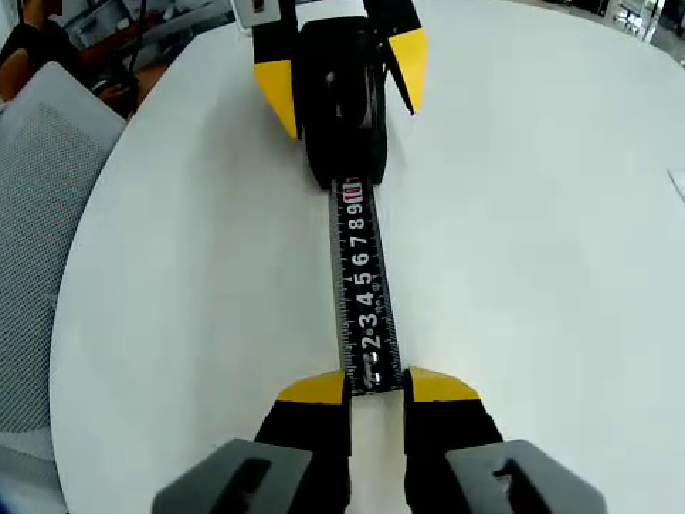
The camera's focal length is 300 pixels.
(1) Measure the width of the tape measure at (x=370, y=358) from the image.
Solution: Around 2.4cm across.
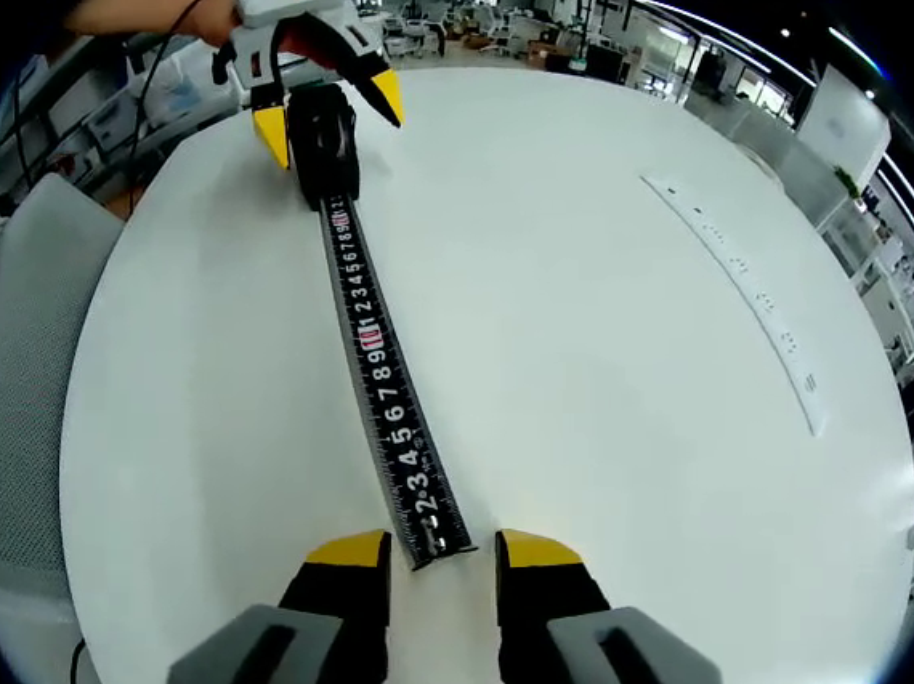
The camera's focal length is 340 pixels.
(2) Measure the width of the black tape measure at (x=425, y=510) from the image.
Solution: Around 2.5cm across.
